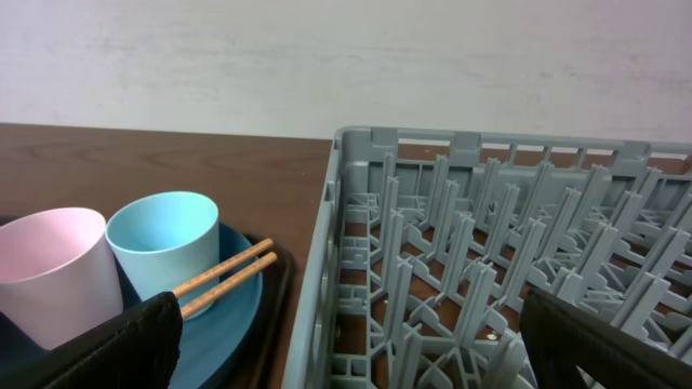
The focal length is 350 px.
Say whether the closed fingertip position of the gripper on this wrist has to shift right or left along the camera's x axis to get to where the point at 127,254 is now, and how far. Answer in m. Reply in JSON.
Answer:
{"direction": "left", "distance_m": 0.137}

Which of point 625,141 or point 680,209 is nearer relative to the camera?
point 680,209

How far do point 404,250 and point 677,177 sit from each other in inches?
12.70

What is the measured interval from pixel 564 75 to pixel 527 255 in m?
0.384

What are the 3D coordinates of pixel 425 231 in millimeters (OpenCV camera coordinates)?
(91, 43, 387)

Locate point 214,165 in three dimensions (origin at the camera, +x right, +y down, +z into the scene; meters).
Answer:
(-0.187, -0.039, 0.511)

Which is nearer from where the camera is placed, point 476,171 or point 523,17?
point 476,171

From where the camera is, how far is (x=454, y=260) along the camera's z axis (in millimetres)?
288

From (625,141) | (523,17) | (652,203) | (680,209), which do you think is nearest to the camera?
(680,209)

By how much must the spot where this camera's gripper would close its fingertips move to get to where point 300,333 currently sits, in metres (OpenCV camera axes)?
(-0.019, 0.029, 0.065)

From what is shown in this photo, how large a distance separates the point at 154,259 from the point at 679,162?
0.724 m

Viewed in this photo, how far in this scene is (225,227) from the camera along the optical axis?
308 mm

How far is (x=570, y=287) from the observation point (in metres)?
0.220

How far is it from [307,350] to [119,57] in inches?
23.90

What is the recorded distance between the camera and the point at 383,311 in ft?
0.949

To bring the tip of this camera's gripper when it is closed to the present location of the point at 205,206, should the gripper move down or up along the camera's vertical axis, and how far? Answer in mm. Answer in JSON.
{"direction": "up", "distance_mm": 24}

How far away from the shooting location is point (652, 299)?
0.238 metres

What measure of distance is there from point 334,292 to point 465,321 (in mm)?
96

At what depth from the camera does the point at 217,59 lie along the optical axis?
550 millimetres

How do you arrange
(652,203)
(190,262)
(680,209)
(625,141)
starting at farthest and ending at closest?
1. (652,203)
2. (625,141)
3. (680,209)
4. (190,262)

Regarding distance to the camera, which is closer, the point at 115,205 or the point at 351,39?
the point at 115,205

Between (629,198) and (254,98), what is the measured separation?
507 mm

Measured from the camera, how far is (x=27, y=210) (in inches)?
16.03

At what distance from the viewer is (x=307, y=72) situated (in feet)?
1.805

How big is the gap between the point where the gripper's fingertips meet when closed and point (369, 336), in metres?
0.180

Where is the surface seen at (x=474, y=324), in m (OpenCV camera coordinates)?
(0.091, 0.091, 0.241)

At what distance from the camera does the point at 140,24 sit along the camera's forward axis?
1.748 feet
